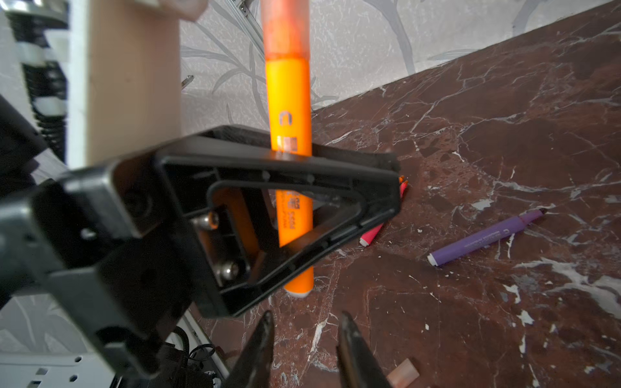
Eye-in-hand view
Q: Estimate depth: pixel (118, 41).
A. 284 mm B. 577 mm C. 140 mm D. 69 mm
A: D. 69 mm
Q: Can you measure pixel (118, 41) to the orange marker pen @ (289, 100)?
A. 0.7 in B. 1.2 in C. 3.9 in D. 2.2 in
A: D. 2.2 in
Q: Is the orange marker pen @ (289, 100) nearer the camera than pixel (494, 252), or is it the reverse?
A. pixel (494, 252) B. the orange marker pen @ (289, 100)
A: B. the orange marker pen @ (289, 100)
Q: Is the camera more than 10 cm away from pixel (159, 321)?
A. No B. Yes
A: A. No
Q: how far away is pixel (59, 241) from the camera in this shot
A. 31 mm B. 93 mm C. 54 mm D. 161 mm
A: C. 54 mm
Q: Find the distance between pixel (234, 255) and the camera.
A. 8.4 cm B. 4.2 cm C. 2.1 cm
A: A. 8.4 cm
